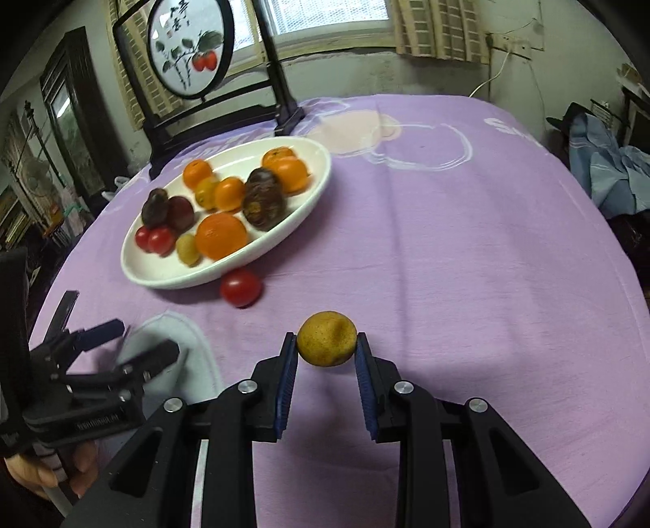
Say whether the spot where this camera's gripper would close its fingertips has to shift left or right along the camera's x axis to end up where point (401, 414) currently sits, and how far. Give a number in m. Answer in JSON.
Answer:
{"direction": "right", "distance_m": 0.023}

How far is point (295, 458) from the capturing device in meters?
0.109

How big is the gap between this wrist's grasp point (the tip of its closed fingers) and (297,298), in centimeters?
5.5

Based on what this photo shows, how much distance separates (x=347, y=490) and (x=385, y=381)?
74 millimetres

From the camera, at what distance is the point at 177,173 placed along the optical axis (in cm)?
39.0

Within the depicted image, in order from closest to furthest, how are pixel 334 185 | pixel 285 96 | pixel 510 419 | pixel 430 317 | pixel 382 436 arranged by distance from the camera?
pixel 382 436
pixel 510 419
pixel 430 317
pixel 334 185
pixel 285 96

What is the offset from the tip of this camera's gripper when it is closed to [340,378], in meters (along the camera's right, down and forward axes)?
(0.007, 0.022, 0.006)

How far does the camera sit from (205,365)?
15.4 cm

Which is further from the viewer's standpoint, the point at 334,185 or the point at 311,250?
the point at 334,185

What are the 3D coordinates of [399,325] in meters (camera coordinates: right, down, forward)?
(0.045, 0.029, 0.147)

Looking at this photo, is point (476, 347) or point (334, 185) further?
point (334, 185)

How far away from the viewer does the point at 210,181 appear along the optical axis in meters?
0.243

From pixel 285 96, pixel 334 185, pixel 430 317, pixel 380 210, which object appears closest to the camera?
pixel 430 317

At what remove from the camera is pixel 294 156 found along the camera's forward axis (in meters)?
0.232

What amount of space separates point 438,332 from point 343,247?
9.8 cm

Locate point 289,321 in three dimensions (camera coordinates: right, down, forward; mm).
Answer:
(-25, 30, 165)

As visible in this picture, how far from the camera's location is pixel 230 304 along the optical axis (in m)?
0.183

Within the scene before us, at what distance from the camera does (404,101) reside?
1.251 feet

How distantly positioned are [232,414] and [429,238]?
6.88 inches

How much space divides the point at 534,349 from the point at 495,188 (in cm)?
16.7

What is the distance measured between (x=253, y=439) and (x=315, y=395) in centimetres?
7.2

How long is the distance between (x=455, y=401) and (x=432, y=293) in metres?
0.072

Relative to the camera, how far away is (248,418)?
2.58 inches

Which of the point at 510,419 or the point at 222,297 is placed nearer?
the point at 510,419

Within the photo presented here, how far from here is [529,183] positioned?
0.196 m

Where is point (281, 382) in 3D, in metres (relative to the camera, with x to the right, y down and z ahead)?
(-0.016, 0.038, 0.084)

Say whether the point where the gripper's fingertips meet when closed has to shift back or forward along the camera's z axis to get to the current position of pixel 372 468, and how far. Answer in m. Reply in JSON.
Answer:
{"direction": "back", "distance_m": 0.029}
